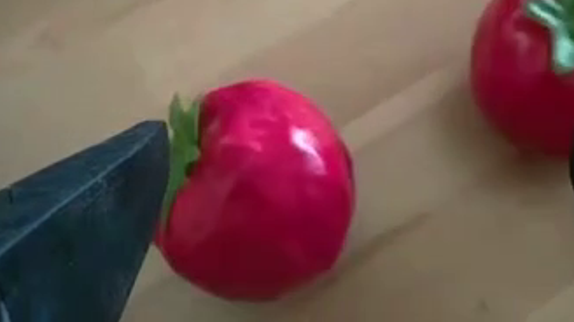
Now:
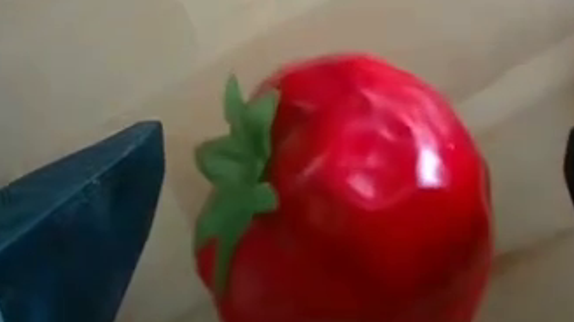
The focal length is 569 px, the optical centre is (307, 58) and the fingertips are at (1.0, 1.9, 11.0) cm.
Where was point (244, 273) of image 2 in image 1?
[180, 212]
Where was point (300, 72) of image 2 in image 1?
[219, 89]
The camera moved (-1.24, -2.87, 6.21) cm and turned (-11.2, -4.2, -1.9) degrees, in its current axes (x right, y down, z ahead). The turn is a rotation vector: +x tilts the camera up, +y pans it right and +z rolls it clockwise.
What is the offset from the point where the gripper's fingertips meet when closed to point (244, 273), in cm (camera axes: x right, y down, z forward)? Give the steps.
Same point in image 1: (180, 212)
Lens distortion: small
With the camera's turn undone = (180, 212) rotated by (11.2, 4.2, 1.9) degrees = (224, 93)
Disparity in y = 93 - 273 = -180 px
Pixels from centre = 93 - 58 = 35 px
Depth = (focal length * move down - pixels from centre * move ahead) / disparity = (569 * (-2.87) - 35 * 6.21) / (-180) = (-1633.03 - 217.35) / (-180) = -1850.38 / (-180) = 10.3 cm
Right of the camera = (x - centre x) * depth / focal length = (244 - 307) * 10.3 / 569 = -1.1 cm
Down from the camera = (y - centre y) * depth / focal length = (273 - 58) * 10.3 / 569 = 3.9 cm
Offset = (right, down, depth) - fingertips = (-1.1, 3.9, 10.3) - (1.0, 1.9, 11.0) = (-2.1, 2.0, -0.7) cm
Between the fingers? maybe
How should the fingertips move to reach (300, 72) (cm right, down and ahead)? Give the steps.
Same point in image 1: (219, 89)
Lens distortion: small
With the camera's turn undone = (219, 89) rotated by (11.2, 4.2, 1.9) degrees = (262, -25)
Disparity in y = -25 - 72 = -97 px
Pixels from centre = -25 - 58 = -83 px
Depth = (focal length * move down - pixels from centre * move ahead) / disparity = (569 * (-2.87) - (-83) * 6.21) / (-97) = (-1633.03 - (-515.43)) / (-97) = -1117.6 / (-97) = 11.5 cm
Right of the camera = (x - centre x) * depth / focal length = (300 - 307) * 11.5 / 569 = -0.1 cm
Down from the camera = (y - centre y) * depth / focal length = (72 - 58) * 11.5 / 569 = 0.3 cm
Offset = (right, down, depth) - fingertips = (-0.1, 0.3, 11.5) - (1.0, 1.9, 11.0) = (-1.1, -1.6, 0.5) cm
Between the fingers? maybe
